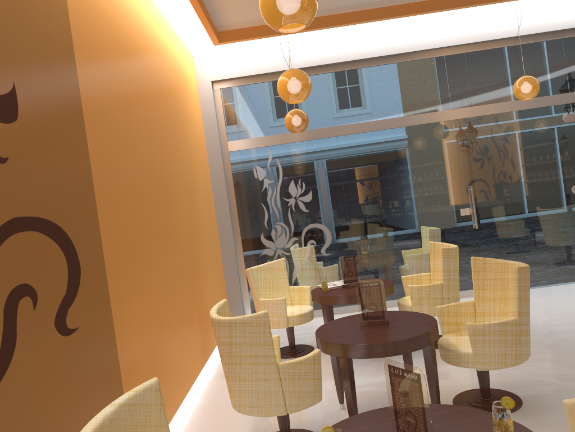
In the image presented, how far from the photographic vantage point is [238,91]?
706 cm

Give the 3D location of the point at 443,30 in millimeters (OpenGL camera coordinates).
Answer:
(2148, 2558, -6863)

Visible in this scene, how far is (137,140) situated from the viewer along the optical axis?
3972mm

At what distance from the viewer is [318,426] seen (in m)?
3.64

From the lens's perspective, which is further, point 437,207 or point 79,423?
point 437,207

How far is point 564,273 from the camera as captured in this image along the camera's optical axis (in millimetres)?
6976

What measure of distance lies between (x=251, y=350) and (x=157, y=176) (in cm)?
202

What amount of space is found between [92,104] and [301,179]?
13.7ft

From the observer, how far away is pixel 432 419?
2.03 meters

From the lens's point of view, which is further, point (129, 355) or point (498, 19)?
point (498, 19)

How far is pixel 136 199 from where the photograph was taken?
3.74 meters

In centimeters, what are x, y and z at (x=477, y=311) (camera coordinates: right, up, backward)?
(150, -76, -393)

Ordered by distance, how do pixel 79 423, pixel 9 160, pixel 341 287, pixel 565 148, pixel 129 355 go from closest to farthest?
pixel 9 160 → pixel 79 423 → pixel 129 355 → pixel 341 287 → pixel 565 148

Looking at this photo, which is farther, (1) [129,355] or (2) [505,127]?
(2) [505,127]

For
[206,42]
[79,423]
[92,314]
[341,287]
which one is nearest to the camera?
[79,423]

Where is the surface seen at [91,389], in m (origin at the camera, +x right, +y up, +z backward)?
(-1.03, -0.91, -2.62)

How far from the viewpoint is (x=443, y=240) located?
7017mm

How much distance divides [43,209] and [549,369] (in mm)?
3942

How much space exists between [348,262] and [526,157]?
11.2 ft

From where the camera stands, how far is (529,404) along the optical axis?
3515 mm

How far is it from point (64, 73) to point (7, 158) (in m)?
0.88

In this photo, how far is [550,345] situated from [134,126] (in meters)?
4.19

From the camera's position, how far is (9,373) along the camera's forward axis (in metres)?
1.96
